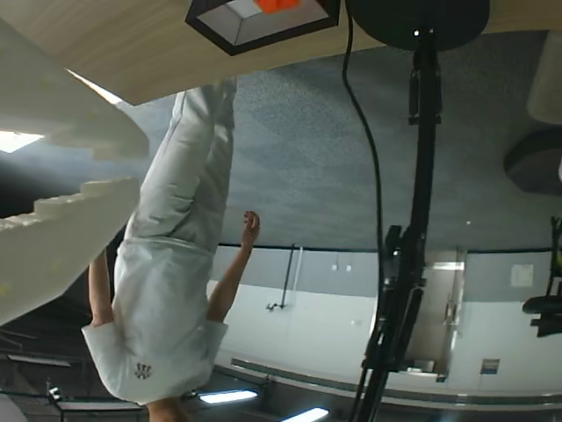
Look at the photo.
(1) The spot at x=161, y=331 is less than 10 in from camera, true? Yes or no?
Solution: no
